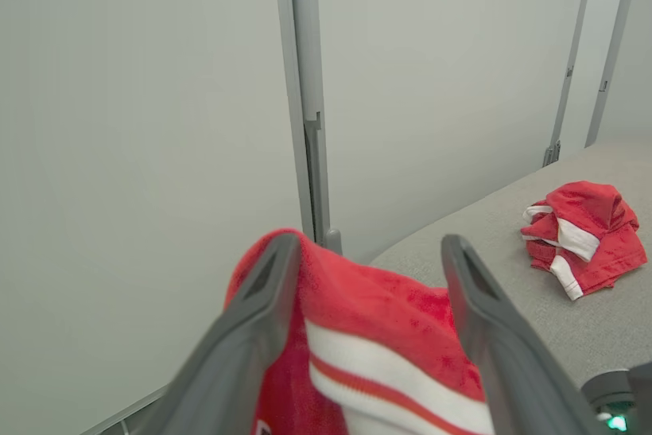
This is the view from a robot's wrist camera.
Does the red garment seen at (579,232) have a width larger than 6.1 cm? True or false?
True
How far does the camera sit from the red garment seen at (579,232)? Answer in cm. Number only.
45.1
